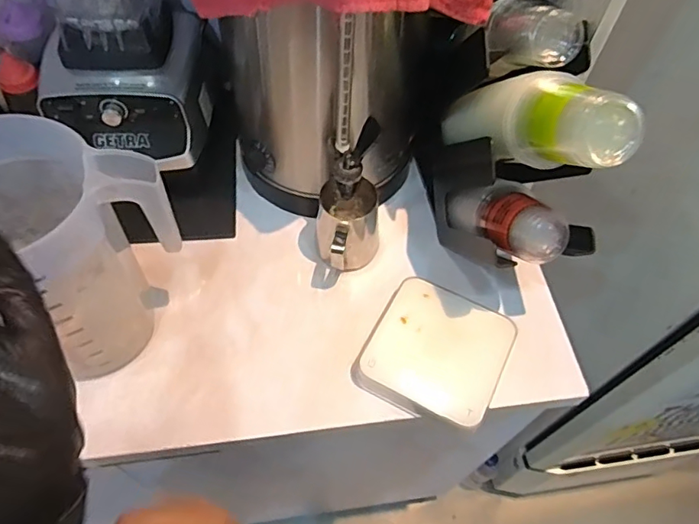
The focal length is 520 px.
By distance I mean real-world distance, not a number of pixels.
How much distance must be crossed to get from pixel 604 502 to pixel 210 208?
4.907 ft

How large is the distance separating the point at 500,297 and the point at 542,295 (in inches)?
2.24

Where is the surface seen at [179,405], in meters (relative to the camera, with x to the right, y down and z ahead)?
(-0.199, 0.169, 0.613)

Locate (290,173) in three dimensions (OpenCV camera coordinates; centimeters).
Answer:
(-8.4, -12.8, 74.5)

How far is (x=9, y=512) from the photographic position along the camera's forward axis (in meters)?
0.238

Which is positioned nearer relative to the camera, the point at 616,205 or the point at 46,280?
the point at 46,280

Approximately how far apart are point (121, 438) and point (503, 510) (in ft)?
3.946

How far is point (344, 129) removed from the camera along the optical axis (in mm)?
602

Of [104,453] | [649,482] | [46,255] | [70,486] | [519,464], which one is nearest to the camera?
[70,486]

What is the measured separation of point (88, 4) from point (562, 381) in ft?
2.401

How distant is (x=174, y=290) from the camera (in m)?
0.690

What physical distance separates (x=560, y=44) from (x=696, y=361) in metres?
0.454

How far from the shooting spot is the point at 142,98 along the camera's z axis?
2.137ft

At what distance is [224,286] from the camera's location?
70.3 centimetres

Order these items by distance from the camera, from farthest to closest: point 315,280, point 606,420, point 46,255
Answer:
point 606,420, point 315,280, point 46,255

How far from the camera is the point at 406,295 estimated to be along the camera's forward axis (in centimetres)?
66.4

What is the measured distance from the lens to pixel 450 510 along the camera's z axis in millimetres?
1368

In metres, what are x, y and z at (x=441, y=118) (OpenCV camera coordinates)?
(0.127, -0.196, 0.700)

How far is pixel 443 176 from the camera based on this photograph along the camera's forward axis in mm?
733

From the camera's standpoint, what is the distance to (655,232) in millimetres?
700

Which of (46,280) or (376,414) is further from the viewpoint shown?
(376,414)

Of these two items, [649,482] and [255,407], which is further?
[649,482]

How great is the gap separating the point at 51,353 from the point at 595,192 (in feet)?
2.516
